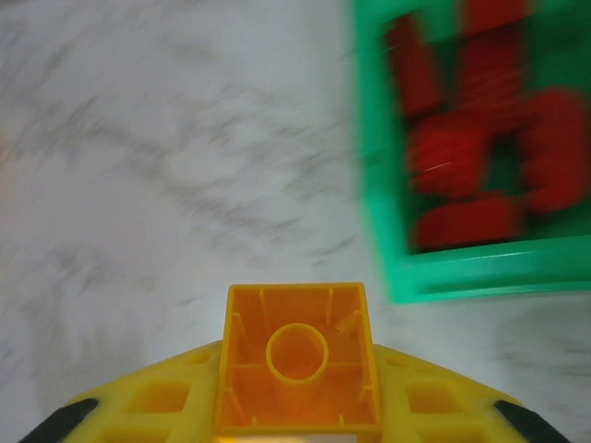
Pixel (334, 401) closer than pixel (138, 89)? True or false? Answer: true
Guess how far the orange brick near (295, 351) is from the lens. Answer: 3.3 inches
Depth check: is pixel (378, 218) in front of pixel (235, 41) from the camera's point of view? True or false? Answer: true
how far is the orange brick near (295, 351) from pixel (138, 89) in real life Answer: 13.3 inches
How much more distant from the viewpoint is pixel (210, 63) than pixel (488, 328)? Answer: 5.0 inches
the camera and pixel (174, 54) more than 6 inches apart? True or false? Answer: true
Any idea how far pixel (378, 218) is from pixel (210, 63)? Answer: 9.4 inches
Calculate the distance from pixel (174, 54) to pixel (334, 401). Answer: 13.6 inches
